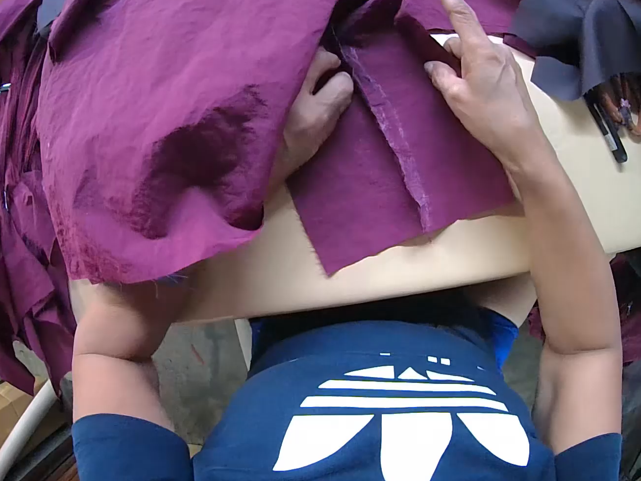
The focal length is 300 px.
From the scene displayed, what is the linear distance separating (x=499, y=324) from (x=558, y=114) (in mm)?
275

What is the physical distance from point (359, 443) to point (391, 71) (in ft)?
0.86

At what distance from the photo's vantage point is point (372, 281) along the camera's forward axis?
223mm

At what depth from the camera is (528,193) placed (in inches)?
6.36

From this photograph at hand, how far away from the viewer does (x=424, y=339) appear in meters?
0.23

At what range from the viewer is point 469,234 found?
0.699 ft

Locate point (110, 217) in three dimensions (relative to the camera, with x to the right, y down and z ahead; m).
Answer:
(-0.126, -0.016, 0.149)

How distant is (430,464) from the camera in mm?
139

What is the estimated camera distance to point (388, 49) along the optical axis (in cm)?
20.1

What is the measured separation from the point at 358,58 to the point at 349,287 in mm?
185

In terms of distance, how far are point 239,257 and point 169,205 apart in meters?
0.09

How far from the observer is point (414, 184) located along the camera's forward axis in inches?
8.31

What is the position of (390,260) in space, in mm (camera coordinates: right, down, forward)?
(53, 14, 221)

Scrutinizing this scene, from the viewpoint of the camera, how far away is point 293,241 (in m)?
0.23

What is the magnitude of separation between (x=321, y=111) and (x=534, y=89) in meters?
0.20

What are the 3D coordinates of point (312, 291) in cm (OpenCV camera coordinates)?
(-0.6, 3.9, 22.9)

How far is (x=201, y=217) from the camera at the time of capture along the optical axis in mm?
156

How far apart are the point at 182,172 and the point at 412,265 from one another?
170 mm
